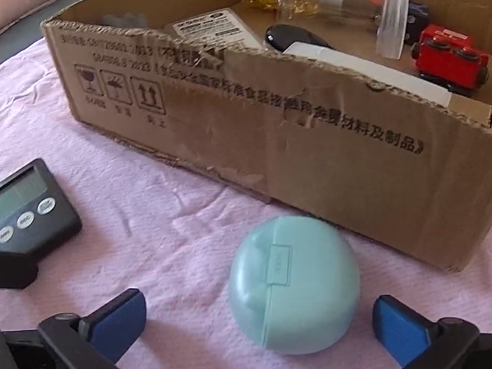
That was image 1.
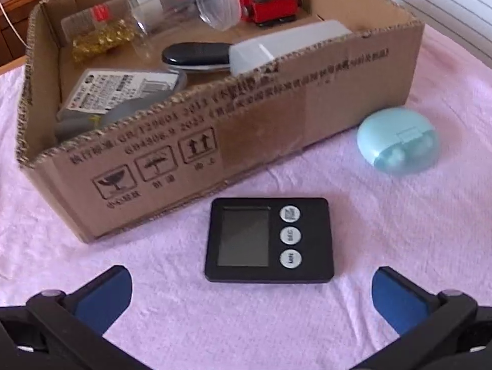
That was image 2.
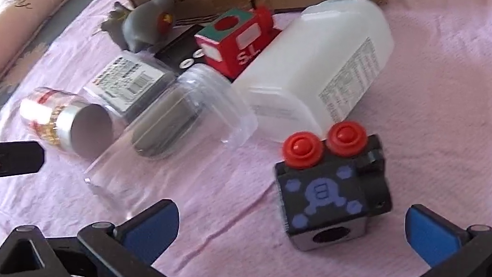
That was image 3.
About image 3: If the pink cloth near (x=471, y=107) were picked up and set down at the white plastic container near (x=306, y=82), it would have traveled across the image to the left.
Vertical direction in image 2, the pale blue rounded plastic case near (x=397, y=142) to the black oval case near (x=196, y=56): up.
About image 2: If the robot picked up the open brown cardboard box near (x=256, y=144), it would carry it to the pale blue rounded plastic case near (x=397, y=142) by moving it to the right in the frame.
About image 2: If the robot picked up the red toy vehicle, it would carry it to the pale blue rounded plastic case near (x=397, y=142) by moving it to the right in the frame.
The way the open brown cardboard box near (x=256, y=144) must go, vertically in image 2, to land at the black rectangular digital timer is down.
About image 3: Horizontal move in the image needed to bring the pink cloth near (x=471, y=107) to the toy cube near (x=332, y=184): left.
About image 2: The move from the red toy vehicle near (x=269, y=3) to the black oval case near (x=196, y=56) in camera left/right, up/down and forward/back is 5.5 centimetres left, 6.7 centimetres down and 4.9 centimetres back.
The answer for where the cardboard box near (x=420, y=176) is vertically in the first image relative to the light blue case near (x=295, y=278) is up.
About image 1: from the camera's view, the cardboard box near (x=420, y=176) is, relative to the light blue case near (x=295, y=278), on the right.
